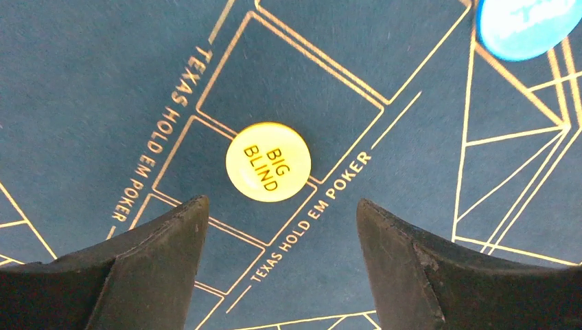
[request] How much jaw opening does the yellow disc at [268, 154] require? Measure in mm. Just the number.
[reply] 50
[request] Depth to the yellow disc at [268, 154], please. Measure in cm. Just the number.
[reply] 17.4
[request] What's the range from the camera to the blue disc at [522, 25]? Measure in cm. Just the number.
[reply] 14.3
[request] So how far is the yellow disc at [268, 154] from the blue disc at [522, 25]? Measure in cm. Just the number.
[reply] 14.4
